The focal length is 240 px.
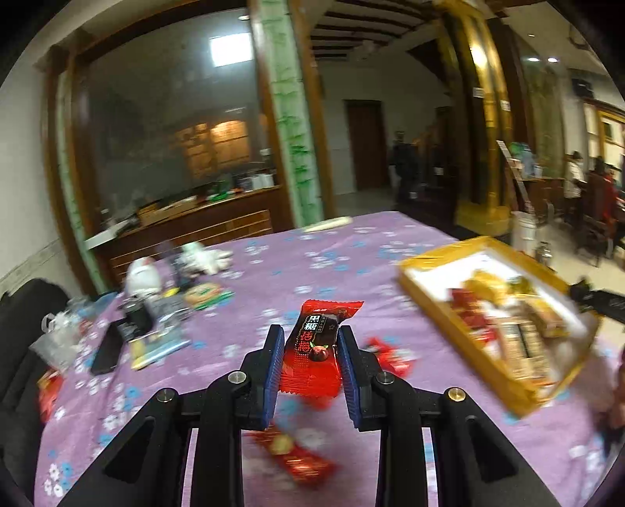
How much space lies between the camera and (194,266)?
52.3 centimetres

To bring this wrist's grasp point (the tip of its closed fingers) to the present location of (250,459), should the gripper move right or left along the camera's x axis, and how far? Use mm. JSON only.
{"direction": "left", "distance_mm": 55}

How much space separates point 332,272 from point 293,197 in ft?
3.378

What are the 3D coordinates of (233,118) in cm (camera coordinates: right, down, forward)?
(-43.7, -87.1, 114.3)

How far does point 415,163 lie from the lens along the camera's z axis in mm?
2730

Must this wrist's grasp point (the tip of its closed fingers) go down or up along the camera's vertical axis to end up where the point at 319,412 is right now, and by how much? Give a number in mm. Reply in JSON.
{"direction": "down", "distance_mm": 112}

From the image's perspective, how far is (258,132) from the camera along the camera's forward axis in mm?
1193

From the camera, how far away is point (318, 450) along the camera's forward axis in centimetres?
17.4

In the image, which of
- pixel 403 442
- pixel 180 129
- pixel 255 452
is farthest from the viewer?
pixel 180 129

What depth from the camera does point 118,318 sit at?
1.303 feet

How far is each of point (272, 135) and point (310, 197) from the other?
0.461m

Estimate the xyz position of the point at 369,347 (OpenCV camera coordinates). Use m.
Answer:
(0.074, 0.095, 0.274)

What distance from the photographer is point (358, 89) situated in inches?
149.96

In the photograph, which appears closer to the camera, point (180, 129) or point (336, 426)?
point (336, 426)

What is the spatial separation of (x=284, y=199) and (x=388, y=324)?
41.53 inches

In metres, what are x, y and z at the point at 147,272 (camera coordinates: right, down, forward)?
(-0.358, 0.007, 0.448)

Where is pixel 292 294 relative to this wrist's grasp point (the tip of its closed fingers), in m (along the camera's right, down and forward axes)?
(-0.028, 0.010, 0.288)

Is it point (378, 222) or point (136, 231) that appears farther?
point (136, 231)

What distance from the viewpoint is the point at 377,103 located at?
404.5 centimetres

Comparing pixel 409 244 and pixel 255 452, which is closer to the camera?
pixel 255 452

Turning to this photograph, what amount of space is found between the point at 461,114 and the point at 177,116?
2.225 metres

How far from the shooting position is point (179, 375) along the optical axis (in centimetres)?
27.0

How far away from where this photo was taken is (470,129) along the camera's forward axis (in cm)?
146.7

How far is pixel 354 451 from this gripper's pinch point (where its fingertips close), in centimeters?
14.2

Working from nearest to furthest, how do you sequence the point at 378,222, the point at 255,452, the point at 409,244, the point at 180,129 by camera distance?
the point at 255,452 < the point at 409,244 < the point at 378,222 < the point at 180,129

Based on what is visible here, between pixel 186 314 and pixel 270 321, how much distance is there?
0.164 meters

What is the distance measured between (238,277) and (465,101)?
2262 mm
